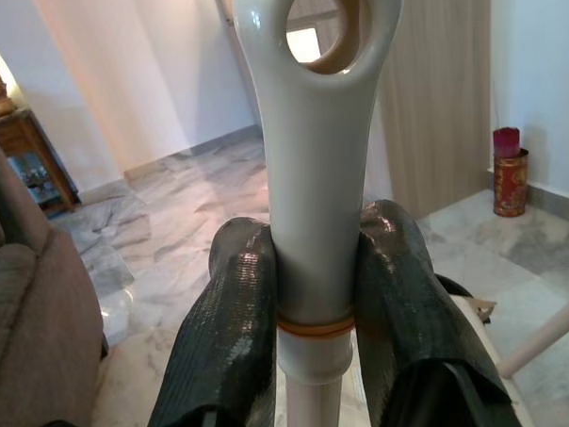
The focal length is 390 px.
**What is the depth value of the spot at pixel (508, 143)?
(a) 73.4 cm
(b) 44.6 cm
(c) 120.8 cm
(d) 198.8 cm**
(c)

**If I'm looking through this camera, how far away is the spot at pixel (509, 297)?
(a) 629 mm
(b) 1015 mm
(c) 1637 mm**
(b)

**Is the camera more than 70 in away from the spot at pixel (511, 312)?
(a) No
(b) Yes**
(a)

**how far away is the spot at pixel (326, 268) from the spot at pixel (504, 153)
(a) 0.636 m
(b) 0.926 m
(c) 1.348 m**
(c)

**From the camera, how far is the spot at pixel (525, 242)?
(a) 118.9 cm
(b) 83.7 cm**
(a)

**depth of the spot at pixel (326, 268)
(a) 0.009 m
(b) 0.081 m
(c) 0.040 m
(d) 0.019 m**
(b)

